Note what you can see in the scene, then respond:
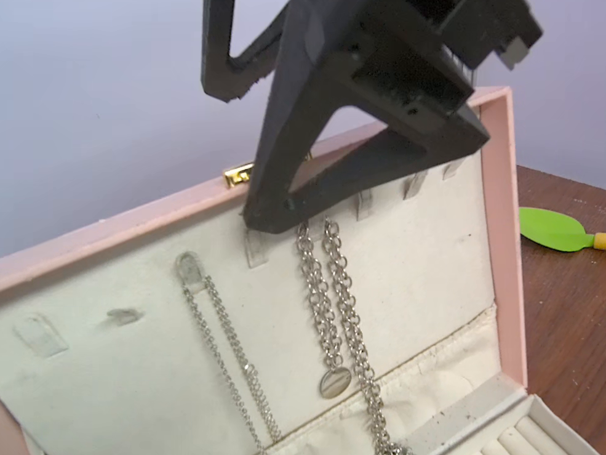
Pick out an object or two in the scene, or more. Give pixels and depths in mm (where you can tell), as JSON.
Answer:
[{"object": "jewelry chain", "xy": [350, 318]}, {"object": "jewelry box", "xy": [503, 247], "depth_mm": 235}]

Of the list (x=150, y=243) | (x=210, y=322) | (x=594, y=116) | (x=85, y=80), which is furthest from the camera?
(x=594, y=116)

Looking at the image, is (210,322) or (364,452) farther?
(364,452)

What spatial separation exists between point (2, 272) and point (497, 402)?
0.876 feet

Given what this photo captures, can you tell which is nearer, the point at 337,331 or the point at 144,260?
the point at 144,260

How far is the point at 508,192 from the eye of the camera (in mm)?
215

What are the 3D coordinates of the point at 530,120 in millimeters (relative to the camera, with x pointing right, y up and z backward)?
(362, 158, -617)

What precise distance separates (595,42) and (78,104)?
0.599 metres

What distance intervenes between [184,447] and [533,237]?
1.366ft

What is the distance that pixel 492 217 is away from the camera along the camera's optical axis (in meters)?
0.232

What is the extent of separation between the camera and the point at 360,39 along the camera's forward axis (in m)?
0.094

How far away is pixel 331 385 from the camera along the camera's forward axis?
0.228 meters

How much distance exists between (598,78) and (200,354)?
607mm

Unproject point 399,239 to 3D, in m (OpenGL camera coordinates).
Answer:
(0.053, -0.007, -0.218)

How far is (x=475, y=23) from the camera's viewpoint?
0.309ft

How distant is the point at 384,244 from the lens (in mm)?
215

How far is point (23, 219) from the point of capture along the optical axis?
0.387 meters

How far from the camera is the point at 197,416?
7.90 inches
